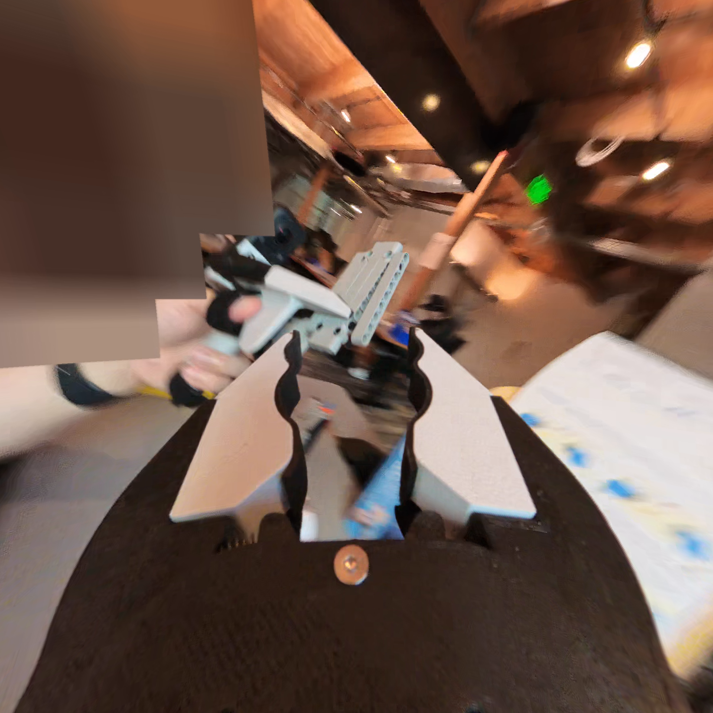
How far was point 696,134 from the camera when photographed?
2.230 m

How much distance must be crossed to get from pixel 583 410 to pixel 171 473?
1.788ft

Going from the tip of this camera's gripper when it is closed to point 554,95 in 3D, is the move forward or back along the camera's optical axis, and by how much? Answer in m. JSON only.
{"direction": "forward", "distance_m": 2.856}

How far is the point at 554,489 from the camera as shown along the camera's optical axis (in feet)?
0.216

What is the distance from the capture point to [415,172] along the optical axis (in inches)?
190.20

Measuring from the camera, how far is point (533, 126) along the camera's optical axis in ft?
10.584

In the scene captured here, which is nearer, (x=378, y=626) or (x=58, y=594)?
(x=378, y=626)

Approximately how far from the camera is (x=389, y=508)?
0.447 meters

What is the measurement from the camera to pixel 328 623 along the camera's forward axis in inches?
1.72

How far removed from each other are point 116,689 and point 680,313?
198.99 inches

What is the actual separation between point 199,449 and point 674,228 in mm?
5710

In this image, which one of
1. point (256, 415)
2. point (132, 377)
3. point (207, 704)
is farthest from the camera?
point (132, 377)

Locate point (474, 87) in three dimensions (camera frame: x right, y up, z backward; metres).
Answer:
(1.096, 2.511, -2.788)

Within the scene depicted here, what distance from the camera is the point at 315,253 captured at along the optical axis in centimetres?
422.2

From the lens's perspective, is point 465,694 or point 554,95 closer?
point 465,694

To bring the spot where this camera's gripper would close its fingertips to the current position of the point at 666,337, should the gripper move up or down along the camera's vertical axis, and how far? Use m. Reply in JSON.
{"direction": "up", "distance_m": 0.212}

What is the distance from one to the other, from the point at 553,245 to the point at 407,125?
305.7 cm

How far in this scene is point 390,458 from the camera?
46.9cm

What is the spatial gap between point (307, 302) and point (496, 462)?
14.5 centimetres

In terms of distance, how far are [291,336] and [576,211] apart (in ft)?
18.835

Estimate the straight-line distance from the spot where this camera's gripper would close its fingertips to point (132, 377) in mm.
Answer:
191

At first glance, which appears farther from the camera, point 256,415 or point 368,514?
point 368,514

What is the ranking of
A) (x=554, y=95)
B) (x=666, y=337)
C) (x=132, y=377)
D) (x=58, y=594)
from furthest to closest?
(x=666, y=337) > (x=554, y=95) > (x=58, y=594) > (x=132, y=377)

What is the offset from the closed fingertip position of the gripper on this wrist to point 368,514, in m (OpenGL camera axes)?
(0.021, -0.264, -0.321)

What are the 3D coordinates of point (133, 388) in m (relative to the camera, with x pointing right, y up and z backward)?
(-0.177, -0.025, -0.238)

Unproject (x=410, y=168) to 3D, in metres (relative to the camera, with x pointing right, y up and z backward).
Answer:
(0.903, 3.116, -4.965)

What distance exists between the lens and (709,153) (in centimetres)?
267.2
